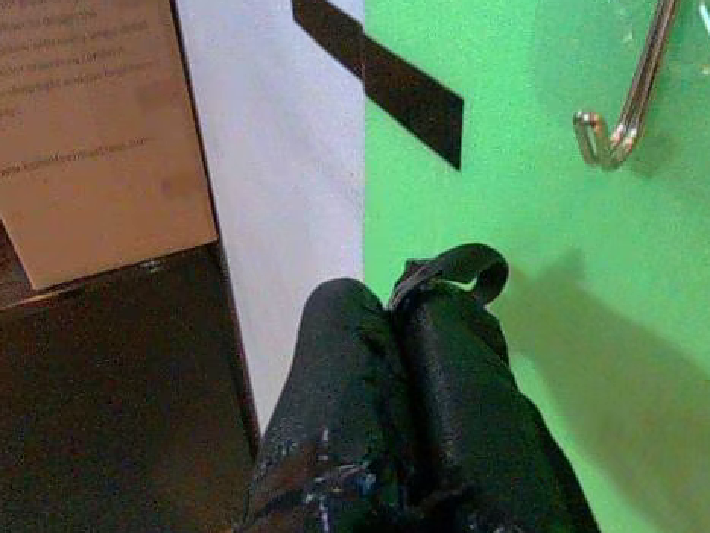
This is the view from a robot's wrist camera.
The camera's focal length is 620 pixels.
Operator: how far away is the point at <630, 41> from the camera in this shot
(in centimetres)
Robot: Approximately 9cm.
Operator: Q: distance between the metal hook at pixel <636, 94> and the point at <25, 178>? (in centimetres)
Robot: Approximately 48cm.
Operator: For this image, determine the depth of the metal hook at pixel <636, 94>. (in centimetres)
Robot: Approximately 9cm.
Operator: Find the real distance, not the image one, between the point at <630, 41> and the point at <225, 275>. (in centimetres)
Robot: Approximately 54cm.
